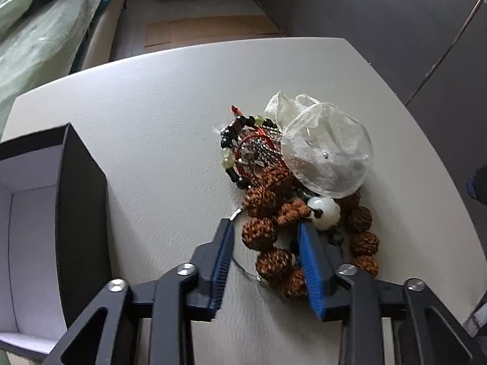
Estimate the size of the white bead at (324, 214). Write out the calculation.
Physical size ~ 1.9 cm
Opposite edges: (322, 196), (326, 230)
Size in the image = sqrt((326 - 322)**2 + (230 - 196)**2) = 34 px
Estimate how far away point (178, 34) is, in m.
0.949
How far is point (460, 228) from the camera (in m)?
0.160
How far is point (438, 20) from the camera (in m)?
0.369
